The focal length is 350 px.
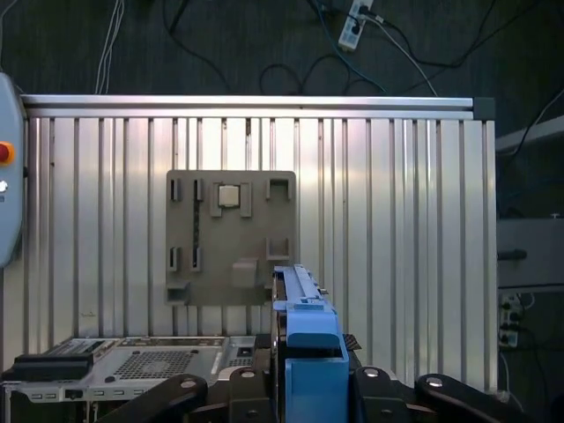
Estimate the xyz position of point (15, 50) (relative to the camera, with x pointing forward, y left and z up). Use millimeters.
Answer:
(1404, 1078, 675)

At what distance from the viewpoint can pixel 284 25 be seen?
1.421 m

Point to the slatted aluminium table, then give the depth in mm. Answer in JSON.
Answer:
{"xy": [397, 221], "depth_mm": 580}

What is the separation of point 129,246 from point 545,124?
53.06 inches

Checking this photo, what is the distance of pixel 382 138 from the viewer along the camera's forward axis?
1.913 feet

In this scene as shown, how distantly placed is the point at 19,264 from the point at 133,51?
1.148 metres

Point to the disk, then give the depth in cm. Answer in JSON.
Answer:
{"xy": [299, 304], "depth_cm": 13.7}

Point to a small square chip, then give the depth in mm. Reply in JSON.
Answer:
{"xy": [230, 196], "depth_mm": 555}

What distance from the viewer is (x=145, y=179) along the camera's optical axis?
567mm

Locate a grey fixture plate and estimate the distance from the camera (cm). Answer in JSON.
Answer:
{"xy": [231, 236], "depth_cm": 56.2}

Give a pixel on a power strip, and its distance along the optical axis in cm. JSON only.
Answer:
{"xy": [357, 13], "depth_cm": 140.7}

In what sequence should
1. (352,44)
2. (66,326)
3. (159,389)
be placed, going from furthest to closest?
(352,44) → (66,326) → (159,389)

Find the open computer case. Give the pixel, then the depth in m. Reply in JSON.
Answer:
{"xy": [133, 361], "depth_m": 0.455}

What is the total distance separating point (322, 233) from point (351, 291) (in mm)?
107

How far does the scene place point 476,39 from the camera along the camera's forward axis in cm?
146.1

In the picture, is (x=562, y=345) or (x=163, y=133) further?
(x=562, y=345)

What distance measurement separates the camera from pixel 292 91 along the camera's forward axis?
142.6cm

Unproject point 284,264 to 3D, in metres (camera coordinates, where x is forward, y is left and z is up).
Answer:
(0.565, -0.006, -0.078)

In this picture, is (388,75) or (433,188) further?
(388,75)

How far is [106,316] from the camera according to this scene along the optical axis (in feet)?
1.838

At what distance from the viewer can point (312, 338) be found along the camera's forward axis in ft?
0.390

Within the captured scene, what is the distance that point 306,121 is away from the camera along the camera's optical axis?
1.902 feet

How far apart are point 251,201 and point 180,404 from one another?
47.1 cm
